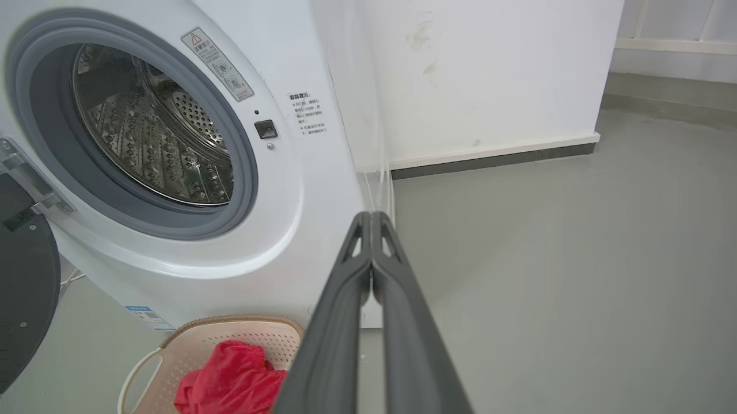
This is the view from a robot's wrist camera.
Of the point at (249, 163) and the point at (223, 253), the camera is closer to the point at (249, 163).
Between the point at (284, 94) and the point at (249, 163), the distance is 12.2 cm.
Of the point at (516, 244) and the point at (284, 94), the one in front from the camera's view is the point at (284, 94).
